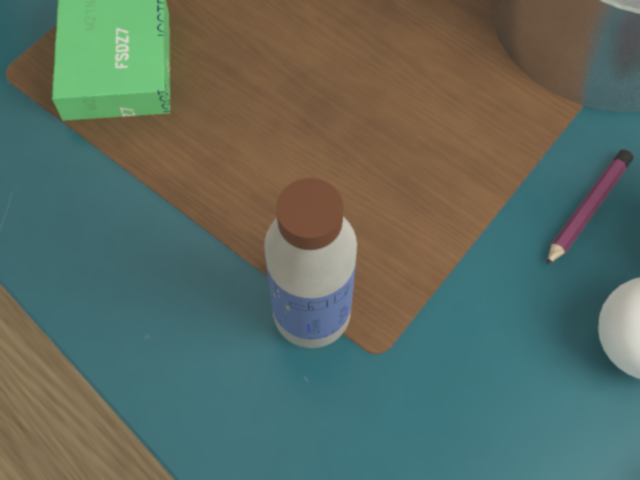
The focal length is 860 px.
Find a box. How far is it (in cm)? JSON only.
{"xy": [111, 58], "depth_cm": 54.6}
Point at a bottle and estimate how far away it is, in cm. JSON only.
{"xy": [311, 263], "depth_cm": 39.7}
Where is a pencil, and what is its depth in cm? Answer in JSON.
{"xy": [590, 204], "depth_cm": 52.3}
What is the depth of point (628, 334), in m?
0.449
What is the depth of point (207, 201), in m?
0.532
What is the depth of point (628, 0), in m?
0.594
